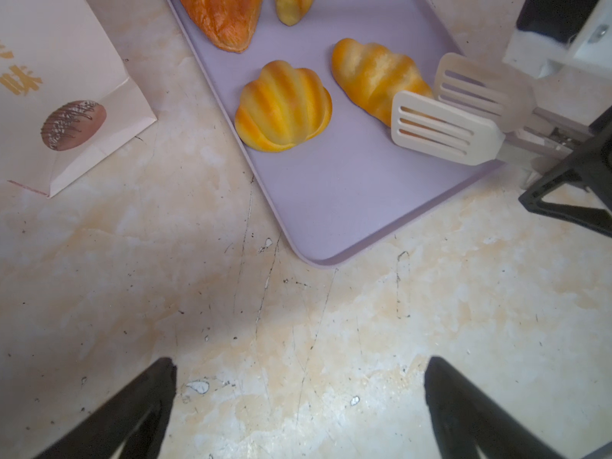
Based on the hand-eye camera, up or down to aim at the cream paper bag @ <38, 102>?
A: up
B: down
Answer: A: up
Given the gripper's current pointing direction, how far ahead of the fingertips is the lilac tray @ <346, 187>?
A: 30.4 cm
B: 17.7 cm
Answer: B: 17.7 cm
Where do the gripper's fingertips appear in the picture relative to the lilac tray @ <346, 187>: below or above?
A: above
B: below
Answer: B: below
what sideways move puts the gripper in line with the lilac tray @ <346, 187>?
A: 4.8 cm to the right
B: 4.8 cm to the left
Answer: A: 4.8 cm to the right
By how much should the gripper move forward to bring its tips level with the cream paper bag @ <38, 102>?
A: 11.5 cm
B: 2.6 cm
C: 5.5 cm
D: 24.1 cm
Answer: A: 11.5 cm
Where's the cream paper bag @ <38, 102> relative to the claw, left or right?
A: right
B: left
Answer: B: left
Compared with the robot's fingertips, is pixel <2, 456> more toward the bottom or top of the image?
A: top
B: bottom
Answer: B: bottom
